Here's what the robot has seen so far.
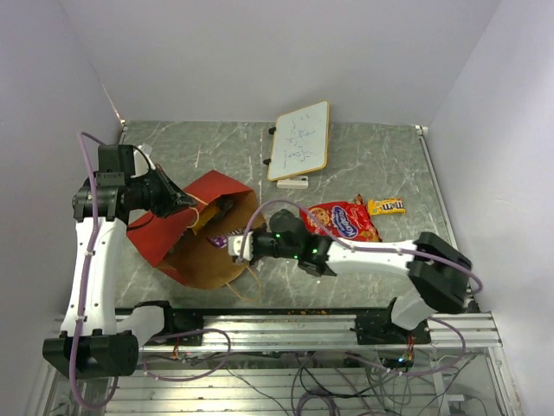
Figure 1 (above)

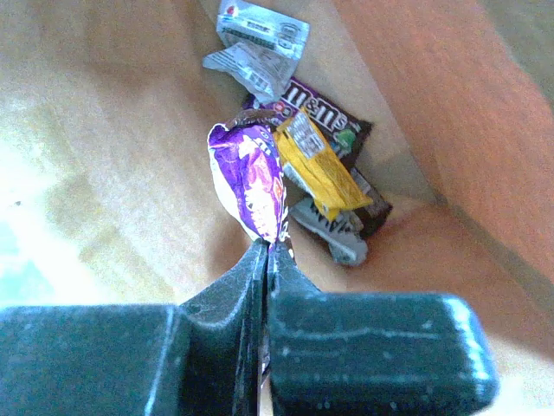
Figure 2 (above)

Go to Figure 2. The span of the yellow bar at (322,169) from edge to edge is 0.05 metres.
